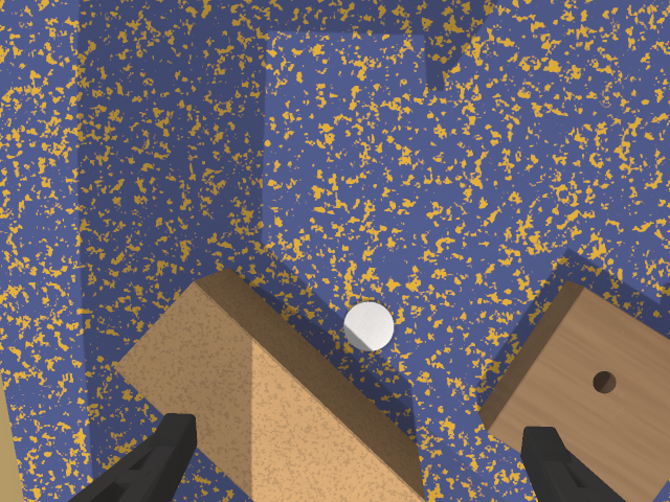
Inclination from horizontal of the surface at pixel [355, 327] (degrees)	0
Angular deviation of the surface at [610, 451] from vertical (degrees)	90
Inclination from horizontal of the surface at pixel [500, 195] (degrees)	0
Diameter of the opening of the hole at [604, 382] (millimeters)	9
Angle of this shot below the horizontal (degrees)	84
